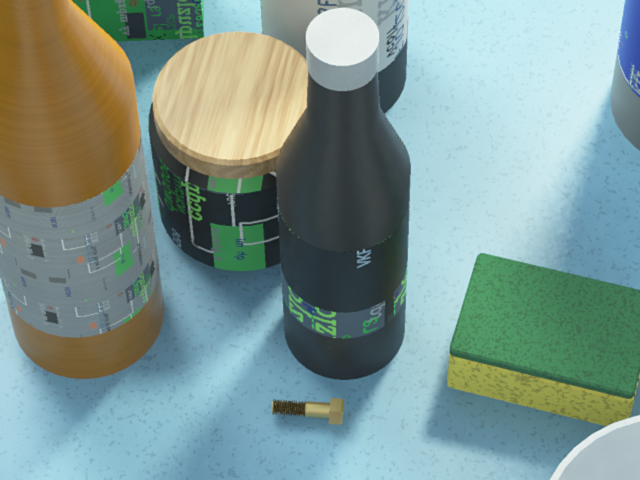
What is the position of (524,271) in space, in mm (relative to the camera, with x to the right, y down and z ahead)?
(99, 15, 1080)

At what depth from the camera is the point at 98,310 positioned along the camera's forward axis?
3.422 ft

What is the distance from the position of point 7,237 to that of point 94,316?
6.8 centimetres

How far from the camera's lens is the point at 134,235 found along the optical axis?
1.018 meters

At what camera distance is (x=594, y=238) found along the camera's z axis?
1.134 meters

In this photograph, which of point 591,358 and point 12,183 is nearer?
point 12,183

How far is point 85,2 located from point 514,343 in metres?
0.302

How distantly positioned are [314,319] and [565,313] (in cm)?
12.1

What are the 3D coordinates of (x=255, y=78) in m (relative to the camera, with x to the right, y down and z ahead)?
(-0.031, -0.078, 1.073)

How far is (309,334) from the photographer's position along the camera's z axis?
106.5 centimetres

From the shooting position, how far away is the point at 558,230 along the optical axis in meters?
1.137

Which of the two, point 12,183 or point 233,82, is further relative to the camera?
point 233,82

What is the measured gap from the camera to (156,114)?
3.490ft

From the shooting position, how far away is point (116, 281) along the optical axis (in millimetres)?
1032

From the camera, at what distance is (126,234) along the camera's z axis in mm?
1010

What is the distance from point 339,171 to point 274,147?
98mm
